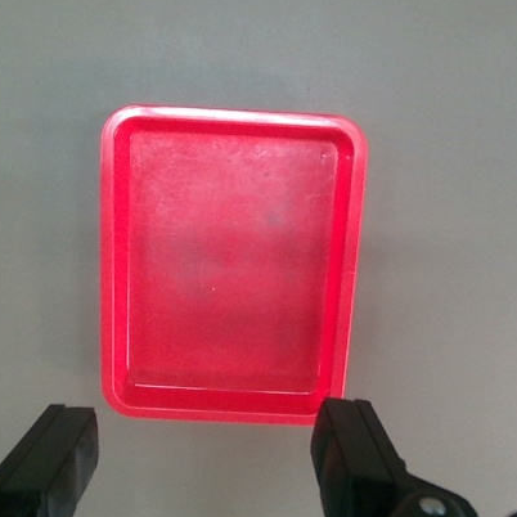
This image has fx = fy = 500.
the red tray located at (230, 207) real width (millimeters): 263
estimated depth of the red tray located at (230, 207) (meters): 0.53
